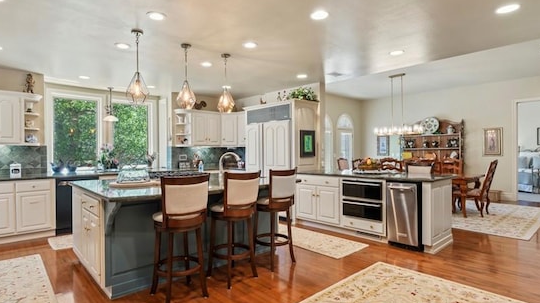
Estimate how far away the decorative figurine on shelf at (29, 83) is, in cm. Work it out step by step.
Edge pixels: (31, 73), (28, 93)
Actual size: about 33.3 cm
Apparent size = sqrt((31 - 28)^2 + (93 - 73)^2) = 20 px
Focal length: about 300 px
Distance = focal length * actual size / apparent size = 300 * 33.3 / 20 = 499.5 cm
